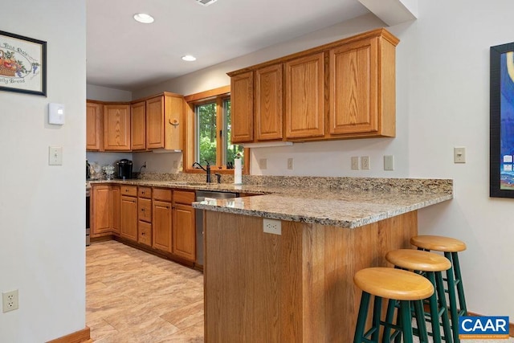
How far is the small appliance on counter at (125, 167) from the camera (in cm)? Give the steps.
Endpoints: (124, 158), (124, 179)
Actual span ~ 35.0 cm
Apparent span = 179 - 158 = 21 px
Focal length ~ 320 px
Depth = focal length * actual span / apparent span = 320 * 35.0 / 21 = 533.3 cm
